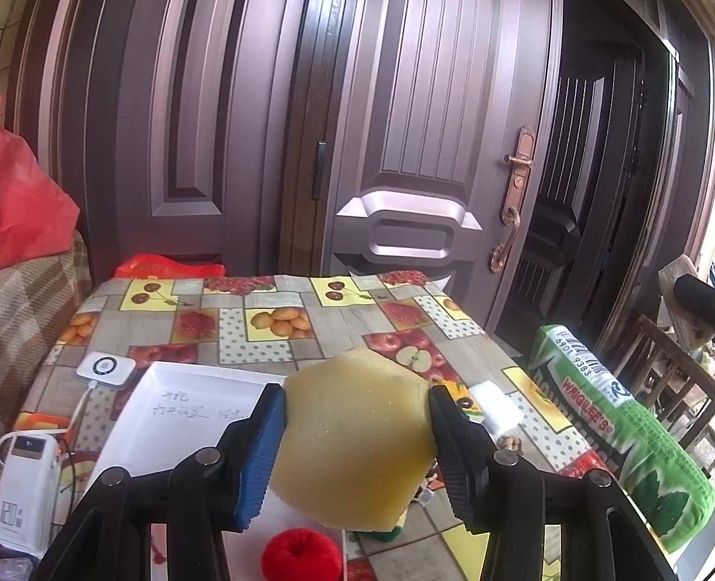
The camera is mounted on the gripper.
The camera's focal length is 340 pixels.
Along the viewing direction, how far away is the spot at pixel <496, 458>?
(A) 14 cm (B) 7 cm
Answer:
B
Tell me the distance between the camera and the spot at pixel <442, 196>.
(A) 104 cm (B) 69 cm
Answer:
A
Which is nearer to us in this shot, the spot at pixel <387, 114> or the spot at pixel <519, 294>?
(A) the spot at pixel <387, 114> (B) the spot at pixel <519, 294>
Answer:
A
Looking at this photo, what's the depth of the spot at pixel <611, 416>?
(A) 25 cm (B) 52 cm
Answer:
B
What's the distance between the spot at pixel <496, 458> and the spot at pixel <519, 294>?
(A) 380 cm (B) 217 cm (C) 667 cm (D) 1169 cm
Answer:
B
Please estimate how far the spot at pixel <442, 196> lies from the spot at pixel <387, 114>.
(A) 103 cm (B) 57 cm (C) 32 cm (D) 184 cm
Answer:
C
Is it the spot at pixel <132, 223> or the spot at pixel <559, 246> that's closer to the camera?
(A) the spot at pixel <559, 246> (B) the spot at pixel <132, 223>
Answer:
B
